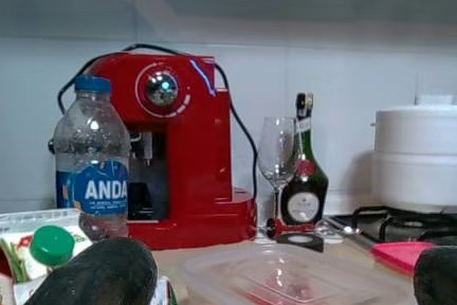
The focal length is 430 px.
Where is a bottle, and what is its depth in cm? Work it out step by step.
Pixel: (91, 139)
Opposite edges: (55, 157), (128, 157)
Span in the image = 128 − 55 = 73 px
Physical span ≈ 5.9 cm
Depth = focal length × physical span / span in the image = 430 × 5.9 / 73 = 34.8 cm
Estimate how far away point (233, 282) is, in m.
0.36
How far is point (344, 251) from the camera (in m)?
0.63
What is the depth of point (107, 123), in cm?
36.6
